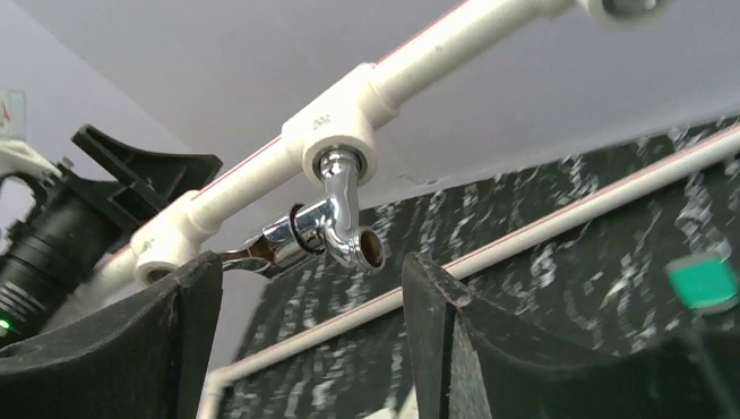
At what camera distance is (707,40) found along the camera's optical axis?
1.779ft

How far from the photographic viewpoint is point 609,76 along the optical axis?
0.60m

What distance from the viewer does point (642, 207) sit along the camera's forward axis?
1.855ft

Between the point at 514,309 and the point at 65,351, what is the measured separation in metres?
0.57

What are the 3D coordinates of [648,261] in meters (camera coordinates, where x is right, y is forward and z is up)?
(0.286, 0.523, -0.053)

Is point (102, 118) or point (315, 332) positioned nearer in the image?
point (315, 332)

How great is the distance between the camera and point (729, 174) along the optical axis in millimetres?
529

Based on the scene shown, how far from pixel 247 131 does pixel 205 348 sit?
0.79m

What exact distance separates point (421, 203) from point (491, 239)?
0.17 metres

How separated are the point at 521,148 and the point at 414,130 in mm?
157

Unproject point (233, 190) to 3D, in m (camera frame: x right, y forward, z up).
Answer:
(-0.084, 0.297, 0.012)

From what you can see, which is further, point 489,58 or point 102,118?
point 102,118

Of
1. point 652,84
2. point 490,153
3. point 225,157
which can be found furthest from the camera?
point 225,157

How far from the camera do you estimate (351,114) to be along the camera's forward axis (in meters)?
0.25

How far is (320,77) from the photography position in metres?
0.73

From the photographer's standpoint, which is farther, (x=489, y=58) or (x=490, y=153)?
(x=490, y=153)

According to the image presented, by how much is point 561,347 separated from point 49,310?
13.84 inches

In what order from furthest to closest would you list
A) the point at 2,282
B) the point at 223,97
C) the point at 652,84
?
the point at 223,97
the point at 652,84
the point at 2,282

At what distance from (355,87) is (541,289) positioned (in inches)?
16.35

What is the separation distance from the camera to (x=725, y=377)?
3.5 cm

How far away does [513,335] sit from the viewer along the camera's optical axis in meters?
0.08

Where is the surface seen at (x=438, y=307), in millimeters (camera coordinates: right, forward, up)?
(14, 101, -20)

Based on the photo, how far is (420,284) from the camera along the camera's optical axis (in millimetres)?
122
